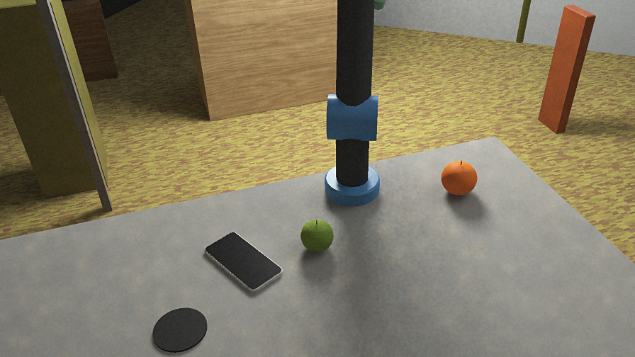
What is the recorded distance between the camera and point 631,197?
2186 mm

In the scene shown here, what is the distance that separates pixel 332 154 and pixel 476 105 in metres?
0.824

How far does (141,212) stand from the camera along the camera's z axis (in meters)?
1.208

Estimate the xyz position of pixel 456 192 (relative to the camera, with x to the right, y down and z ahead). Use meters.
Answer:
(0.293, 0.029, 1.197)

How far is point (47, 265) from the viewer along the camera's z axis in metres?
1.084

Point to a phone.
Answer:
(243,262)

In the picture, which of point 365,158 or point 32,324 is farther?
point 365,158

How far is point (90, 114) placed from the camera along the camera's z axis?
2.270 m

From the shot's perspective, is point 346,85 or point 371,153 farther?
point 371,153

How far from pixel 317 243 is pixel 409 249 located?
7.14 inches

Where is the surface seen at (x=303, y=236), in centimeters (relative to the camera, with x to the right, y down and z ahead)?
(-2.6, 11.0, 107.0)

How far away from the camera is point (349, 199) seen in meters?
1.189

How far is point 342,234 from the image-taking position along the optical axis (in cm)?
113.3

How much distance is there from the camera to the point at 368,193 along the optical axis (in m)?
1.190

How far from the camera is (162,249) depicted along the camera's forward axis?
111.2cm

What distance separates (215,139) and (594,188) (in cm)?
163.0

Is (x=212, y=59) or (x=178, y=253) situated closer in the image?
(x=178, y=253)

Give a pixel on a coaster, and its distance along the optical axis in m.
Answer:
(179,330), 0.946 m

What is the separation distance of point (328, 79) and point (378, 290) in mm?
1933
